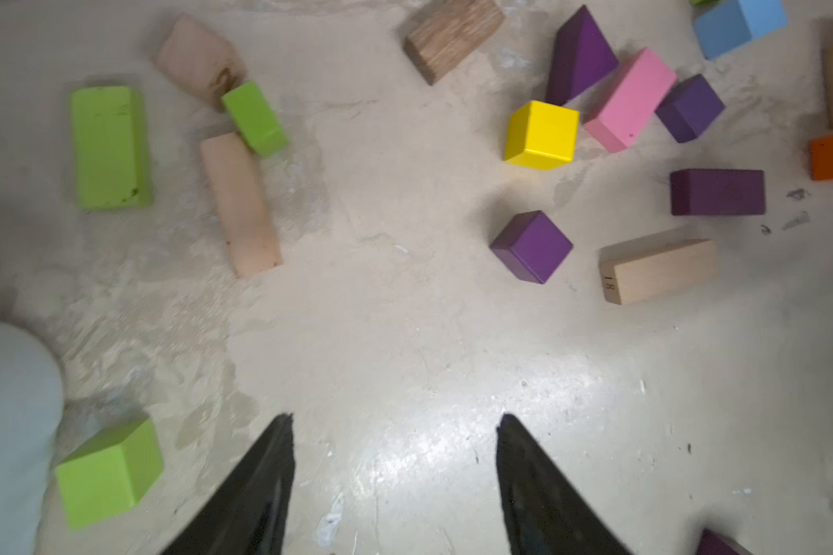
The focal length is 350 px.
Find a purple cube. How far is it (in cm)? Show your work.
Location: (707, 191)
Edges: (671, 192), (764, 191)
Span in the image = √((764 - 671)² + (192 - 191)²) = 93 px
Actual span ≈ 6.3 cm
Depth = focal length × actual span / span in the image = 350 × 6.3 / 93 = 23.7 cm
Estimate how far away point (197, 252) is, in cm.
20.6
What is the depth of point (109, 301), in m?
0.199
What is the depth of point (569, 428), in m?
0.232
